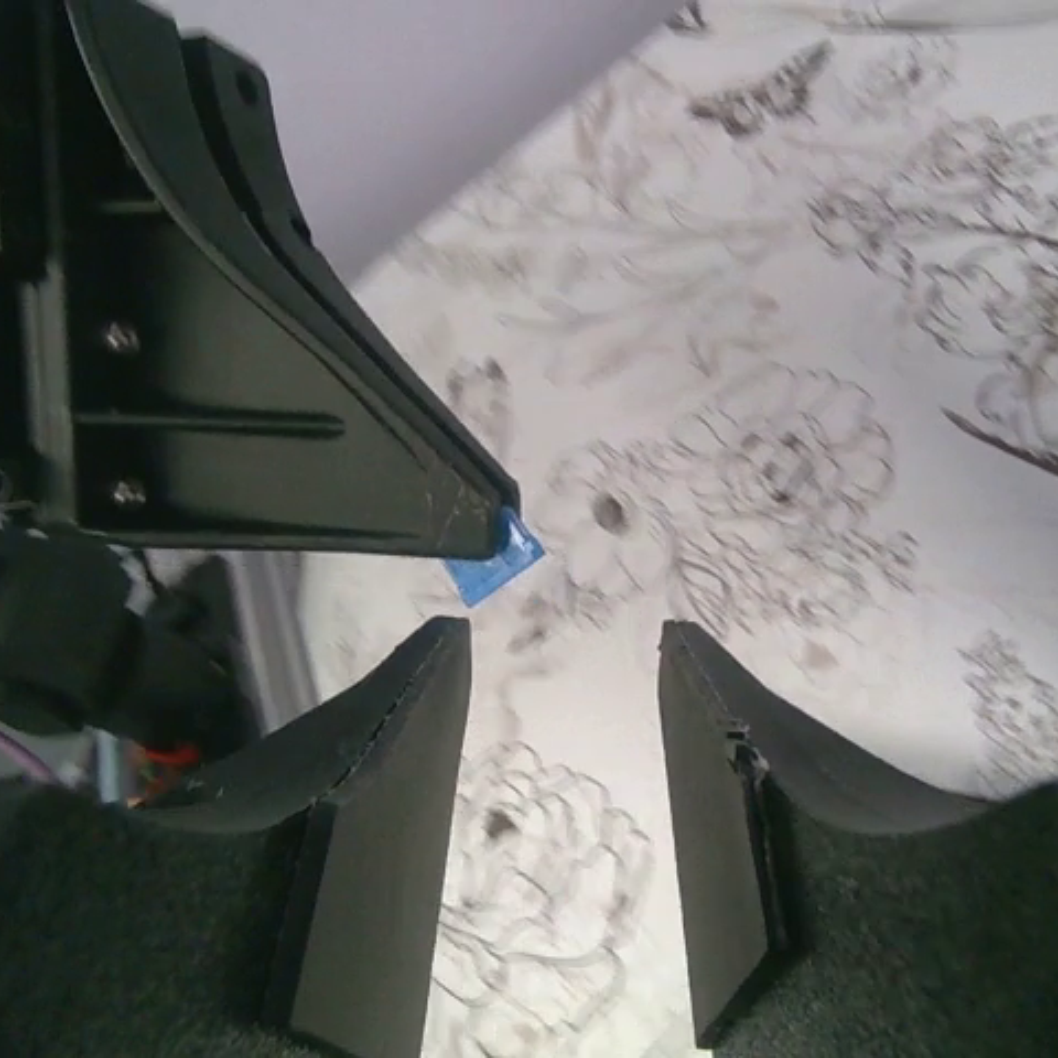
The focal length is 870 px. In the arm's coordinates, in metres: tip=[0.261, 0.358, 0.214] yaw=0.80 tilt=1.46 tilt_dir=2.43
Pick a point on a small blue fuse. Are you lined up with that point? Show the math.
Small blue fuse: at (477, 583)
Spot straight below the gripper: (822, 868)
Offset right in the image ≈ -0.017 m
Offset up in the image ≈ 0.018 m
Image right, in the arm's axes = (cos(yaw), sin(yaw)) = (cos(0.80), sin(0.80)) = (0.697, 0.717)
Image up, in the arm's axes = (-sin(yaw), cos(yaw)) = (-0.717, 0.697)
Move = offset right · image right + offset up · image up = -0.017 · (0.697, 0.717) + 0.018 · (-0.717, 0.697) = (-0.025, 0.000) m
Target = tip + move = (0.261, 0.358) + (-0.025, 0.000) = (0.236, 0.358) m
Length of the move = √((-0.025)² + 0.000²) = 0.025 m
Lined up (within 0.02 m)? 0.025 ≥ 0.02, so no
